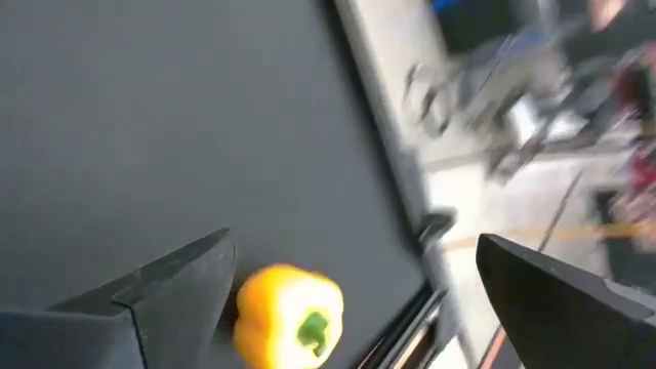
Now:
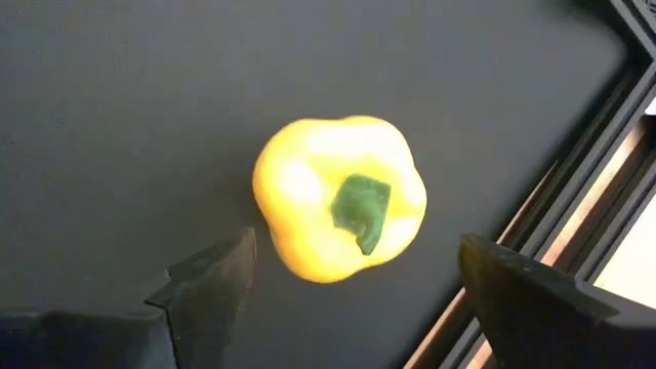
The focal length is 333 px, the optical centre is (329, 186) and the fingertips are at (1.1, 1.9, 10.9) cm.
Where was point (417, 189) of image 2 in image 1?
[337, 329]
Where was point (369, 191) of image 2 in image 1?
[320, 323]
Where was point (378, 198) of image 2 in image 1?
[322, 328]
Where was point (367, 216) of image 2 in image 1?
[320, 336]
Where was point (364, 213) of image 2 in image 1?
[318, 334]
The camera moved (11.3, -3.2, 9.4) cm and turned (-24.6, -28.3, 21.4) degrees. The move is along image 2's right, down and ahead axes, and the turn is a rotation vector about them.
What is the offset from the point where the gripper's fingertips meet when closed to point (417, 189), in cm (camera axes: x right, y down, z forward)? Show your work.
In image 1: (337, 329)
Lens distortion: small
With the camera's turn undone = (337, 329) rotated by (24.6, 28.3, -21.4) degrees = (541, 142)
Parallax in x = 541 − 417 = 124 px
Pixels from centre = 541 − 329 = 212 px
Depth = (focal length × move right − pixels from centre × move ahead) ÷ parallax = (333 × 11.3 − 212 × 9.4) ÷ 124 = (3762.9 − 1992.8) ÷ 124 = 1770.1 ÷ 124 = 14.3 cm
Right of the camera = (x − centre x) × depth ÷ focal length = (417 − 329) × 14.3 ÷ 333 = 3.8 cm
Down from the camera = (y − centre y) × depth ÷ focal length = (189 − 186) × 14.3 ÷ 333 = 0.1 cm
From the fingertips = (right, down, depth) − fingertips = (3.8, 0.1, 14.3) − (1.1, 1.9, 10.9) = (2.7, -1.8, 3.4) cm
If I closed now, would that point be between the fingertips? no
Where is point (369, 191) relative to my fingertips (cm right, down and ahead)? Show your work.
In image 1: (320, 323)
Lens distortion: small
With the camera's turn undone = (320, 323) rotated by (24.6, 28.3, -21.4) degrees = (518, 142)
Parallax in x = 518 − 369 = 149 px
Pixels from centre = 518 − 329 = 189 px
Depth = (focal length × move right − pixels from centre × move ahead) ÷ parallax = (333 × 11.3 − 189 × 9.4) ÷ 149 = (3762.9 − 1776.6) ÷ 149 = 1986.3 ÷ 149 = 13.3 cm
Right of the camera = (x − centre x) × depth ÷ focal length = (369 − 329) × 13.3 ÷ 333 = 1.6 cm
Down from the camera = (y − centre y) × depth ÷ focal length = (191 − 186) × 13.3 ÷ 333 = 0.2 cm
From the fingertips = (right, down, depth) − fingertips = (1.6, 0.2, 13.3) − (1.1, 1.9, 10.9) = (0.5, -1.7, 2.4) cm
If I closed now, would that point be between the fingertips? no
